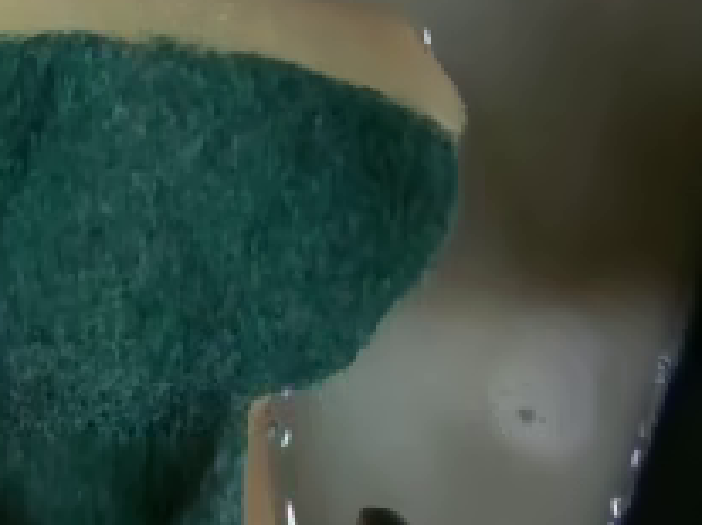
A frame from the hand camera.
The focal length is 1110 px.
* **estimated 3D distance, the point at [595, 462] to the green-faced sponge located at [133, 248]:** 0.074 metres.
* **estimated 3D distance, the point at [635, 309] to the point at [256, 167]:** 0.062 metres.
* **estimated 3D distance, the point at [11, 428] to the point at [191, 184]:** 0.024 metres.
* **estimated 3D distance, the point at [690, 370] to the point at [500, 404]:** 0.021 metres.
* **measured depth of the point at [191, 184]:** 0.083 metres.
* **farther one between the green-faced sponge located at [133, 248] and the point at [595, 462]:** The point at [595, 462].
